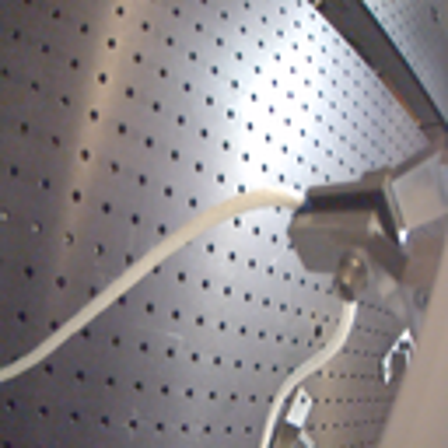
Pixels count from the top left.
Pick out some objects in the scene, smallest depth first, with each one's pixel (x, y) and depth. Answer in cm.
metal pegboard: [124, 120]; 28.2 cm
silver metal bracket: [400, 351]; 51.4 cm
metal pegboard: [418, 29]; 56.3 cm

